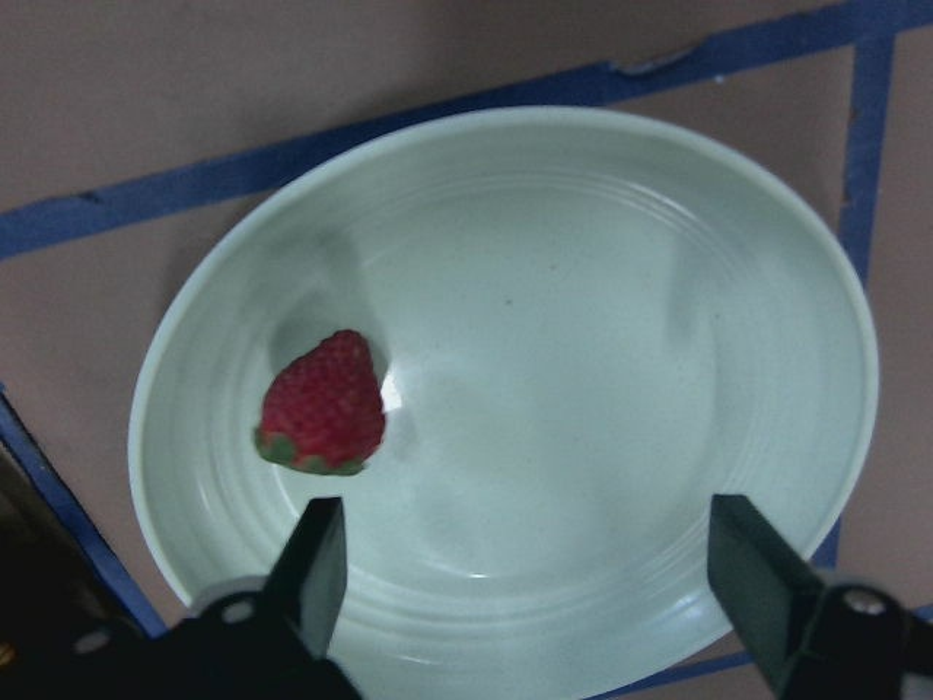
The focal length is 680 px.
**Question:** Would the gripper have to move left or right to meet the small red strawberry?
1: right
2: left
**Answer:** 2

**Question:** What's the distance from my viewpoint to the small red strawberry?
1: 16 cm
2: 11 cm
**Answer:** 1

